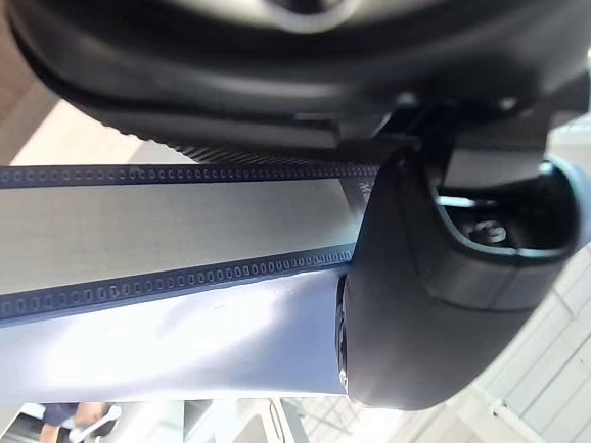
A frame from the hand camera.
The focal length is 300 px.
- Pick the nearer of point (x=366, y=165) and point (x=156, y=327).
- point (x=156, y=327)
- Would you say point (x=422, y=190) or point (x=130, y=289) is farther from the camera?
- point (x=130, y=289)
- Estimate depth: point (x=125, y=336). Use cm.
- 8.5 cm
